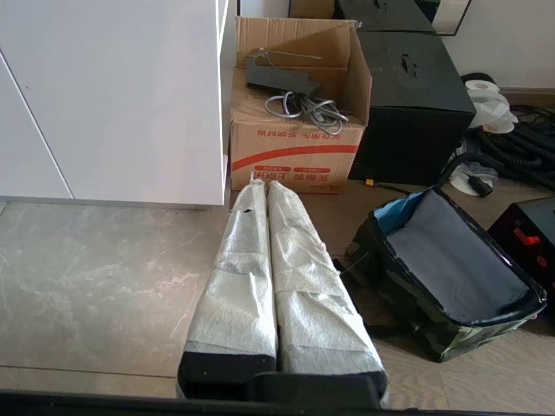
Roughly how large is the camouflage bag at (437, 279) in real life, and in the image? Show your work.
Physical size ≈ 24.8 cm
Edges: (399, 318), (485, 232)
Apparent size = √((485 - 399)² + (318 - 232)²) = 122 px
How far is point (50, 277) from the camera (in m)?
0.834
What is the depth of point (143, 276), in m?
0.843
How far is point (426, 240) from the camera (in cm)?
88.5
